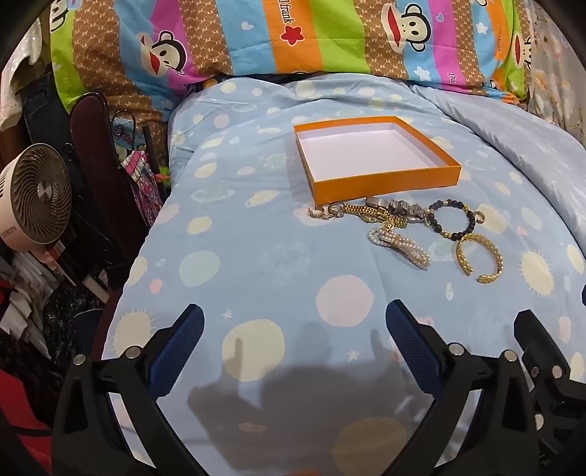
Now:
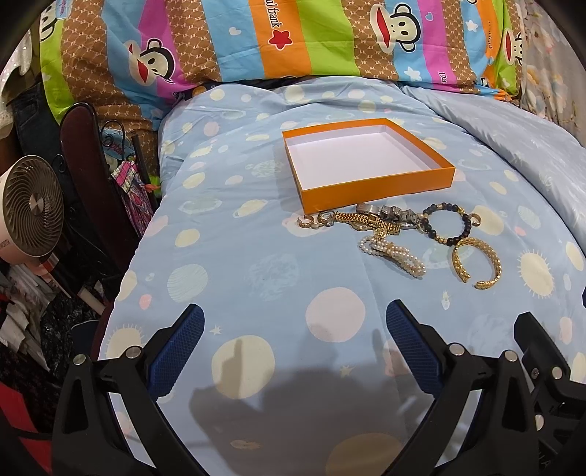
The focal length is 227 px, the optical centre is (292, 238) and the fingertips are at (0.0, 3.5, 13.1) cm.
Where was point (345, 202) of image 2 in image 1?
[354, 195]
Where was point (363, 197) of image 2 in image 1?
[372, 191]
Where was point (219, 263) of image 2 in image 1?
[231, 250]
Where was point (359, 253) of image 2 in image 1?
[367, 244]
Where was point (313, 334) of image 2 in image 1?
[323, 318]
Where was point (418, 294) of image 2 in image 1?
[423, 284]
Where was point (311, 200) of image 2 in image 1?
[322, 192]
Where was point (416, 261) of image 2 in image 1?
[422, 253]
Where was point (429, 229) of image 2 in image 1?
[434, 224]
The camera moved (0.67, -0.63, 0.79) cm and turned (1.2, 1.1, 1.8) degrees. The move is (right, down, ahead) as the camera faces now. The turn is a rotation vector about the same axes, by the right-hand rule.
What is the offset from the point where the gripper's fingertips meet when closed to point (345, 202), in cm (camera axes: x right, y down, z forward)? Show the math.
Same point in image 1: (354, 195)
Lens distortion: small
With the camera's turn undone = (354, 195) rotated by (-1.2, -1.1, -1.8) degrees = (348, 198)
Parallax in y = 198 - 202 = -4 px, too small to triangulate
Depth ≈ 24.7 cm
Right of the camera = (x - centre x) × depth / focal length = (345 - 292) × 24.7 / 227 = 5.8 cm
Down from the camera = (y - centre y) × depth / focal length = (202 - 238) × 24.7 / 227 = -3.9 cm
From the fingertips = (right, down, depth) - fingertips = (5.8, -3.9, 24.7) - (0.0, 3.5, 13.1) = (5.8, -7.4, 11.6) cm
Between the fingers? no
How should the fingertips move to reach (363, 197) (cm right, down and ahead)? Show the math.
Same point in image 1: (372, 191)
Lens distortion: small
With the camera's turn undone = (372, 191) rotated by (-1.2, -1.1, -1.8) degrees = (365, 194)
Parallax in y = 194 - 197 = -3 px, too small to triangulate
Depth ≈ 24.6 cm
Right of the camera ≈ 8.0 cm
Down from the camera ≈ -4.6 cm
From the fingertips = (right, down, depth) - fingertips = (8.0, -4.6, 24.6) - (0.0, 3.5, 13.1) = (8.0, -8.1, 11.5) cm
Between the fingers? no
